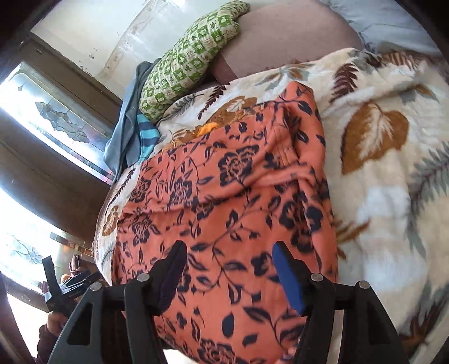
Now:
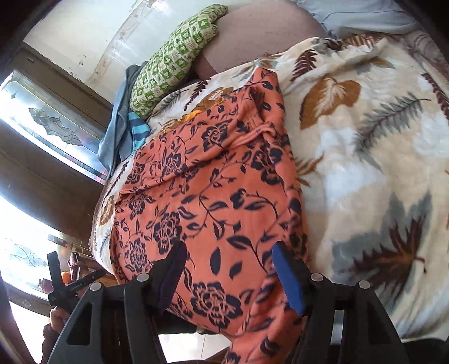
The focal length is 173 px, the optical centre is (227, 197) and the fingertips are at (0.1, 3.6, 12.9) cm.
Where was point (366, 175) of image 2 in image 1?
[412, 269]
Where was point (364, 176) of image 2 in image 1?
[409, 270]
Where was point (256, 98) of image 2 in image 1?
[290, 123]
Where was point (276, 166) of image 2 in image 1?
[314, 235]
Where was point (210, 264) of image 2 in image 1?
[221, 326]
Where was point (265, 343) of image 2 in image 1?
out of view
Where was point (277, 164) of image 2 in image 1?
[315, 233]
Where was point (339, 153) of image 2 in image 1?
[390, 230]
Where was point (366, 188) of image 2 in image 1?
[408, 285]
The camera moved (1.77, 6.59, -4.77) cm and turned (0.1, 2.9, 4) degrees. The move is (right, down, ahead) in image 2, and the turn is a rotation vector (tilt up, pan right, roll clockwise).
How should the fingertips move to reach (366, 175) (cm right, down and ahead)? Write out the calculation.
Same point in image 1: (412, 269)
Lens distortion: too large to triangulate
Depth by eye ~ 11.8 cm
Right of the camera ~ 12.6 cm
Down from the camera ~ -2.0 cm
From the fingertips = (right, down, depth) - fingertips = (12.6, -2.0, 11.8) - (0.1, 3.6, 12.9) = (12.5, -5.6, -1.1) cm
If I closed now, would that point be between the fingertips? no
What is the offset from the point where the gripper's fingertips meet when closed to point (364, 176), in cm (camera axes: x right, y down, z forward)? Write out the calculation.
Same point in image 1: (409, 270)
Lens distortion: too large to triangulate
Depth by eye ~ 11.9 cm
Right of the camera ~ 12.3 cm
Down from the camera ~ -1.9 cm
From the fingertips = (right, down, depth) - fingertips = (12.3, -1.9, 11.9) - (0.1, 3.6, 12.9) = (12.2, -5.5, -1.0) cm
If I closed now, would that point be between the fingertips? no
